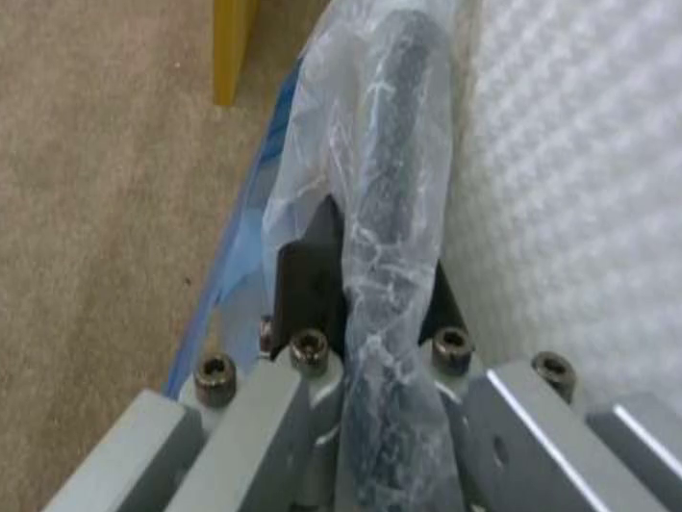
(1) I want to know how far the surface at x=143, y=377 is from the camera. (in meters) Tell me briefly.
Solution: It's about 0.382 meters away.
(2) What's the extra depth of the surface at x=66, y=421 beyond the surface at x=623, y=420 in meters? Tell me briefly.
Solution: 0.273 meters, approximately.
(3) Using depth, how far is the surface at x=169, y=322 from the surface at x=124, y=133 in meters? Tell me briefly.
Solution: ~0.199 meters
